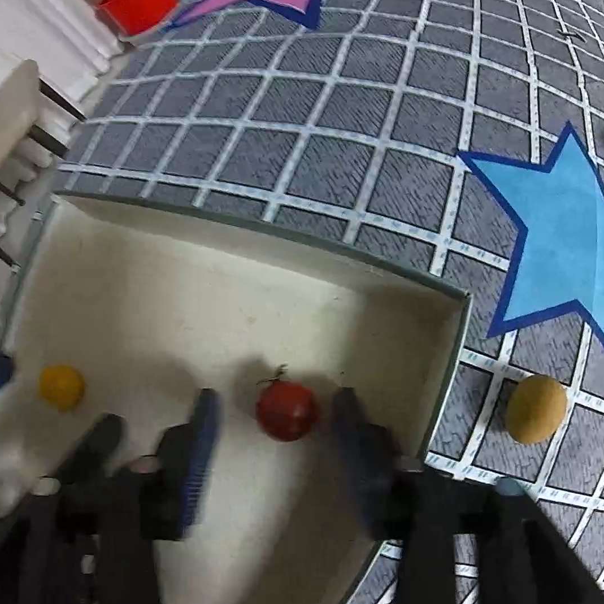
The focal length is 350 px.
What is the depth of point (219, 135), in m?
0.175
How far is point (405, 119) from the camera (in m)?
0.147
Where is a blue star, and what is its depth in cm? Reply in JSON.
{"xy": [566, 241], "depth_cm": 11.4}
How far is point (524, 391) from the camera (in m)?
0.098
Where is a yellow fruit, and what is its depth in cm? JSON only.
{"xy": [61, 386], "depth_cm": 14.8}
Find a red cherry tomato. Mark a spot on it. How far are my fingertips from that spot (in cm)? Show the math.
Where the fingertips would meet: pixel (278, 407), depth ≈ 12.9 cm
Red cherry tomato: pixel (286, 409), depth ≈ 11.5 cm
Forward = object depth − fingertip depth = 11.5 − 12.9 = -1.4 cm
Right of the fingertips ≈ 0.3 cm
Down from the fingertips ≈ -0.3 cm
Straight-line distance = √(forward² + right² + down²) = √((-1.4)² + 0.3² + (-0.3)²) = 1.5 cm
